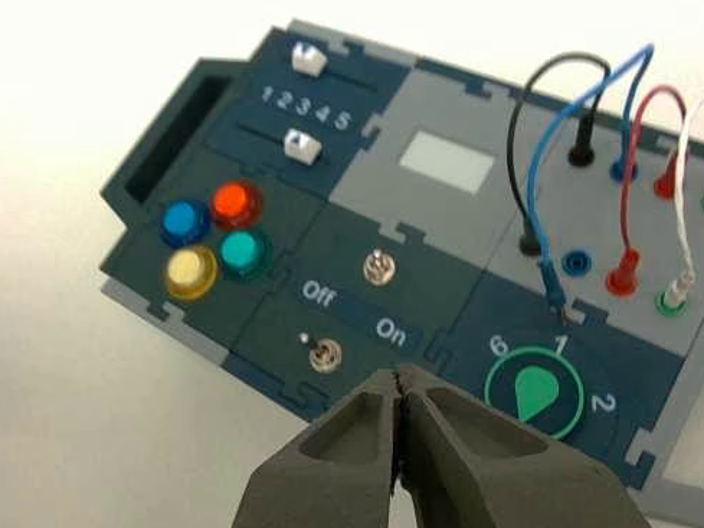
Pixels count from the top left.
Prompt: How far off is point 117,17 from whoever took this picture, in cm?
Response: Roughly 58.6 cm.

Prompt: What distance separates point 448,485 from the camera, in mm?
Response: About 95 mm from the camera.

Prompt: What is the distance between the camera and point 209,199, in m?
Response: Maybe 0.369 m.

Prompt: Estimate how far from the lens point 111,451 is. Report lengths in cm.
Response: The depth is 40.7 cm.

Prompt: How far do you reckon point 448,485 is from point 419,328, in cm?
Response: approx 20.9 cm

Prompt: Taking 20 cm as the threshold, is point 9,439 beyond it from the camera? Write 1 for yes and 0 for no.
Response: 1

